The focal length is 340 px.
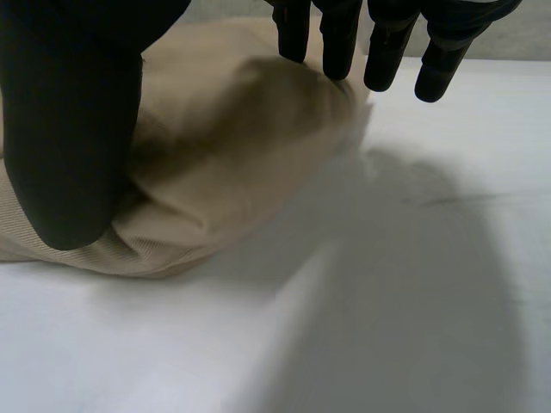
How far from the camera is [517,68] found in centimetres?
44.1

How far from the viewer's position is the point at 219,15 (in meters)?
0.734

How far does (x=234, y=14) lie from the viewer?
0.717m

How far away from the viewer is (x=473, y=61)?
505 millimetres

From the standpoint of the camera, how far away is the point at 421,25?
0.552 m

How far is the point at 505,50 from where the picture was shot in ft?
1.678
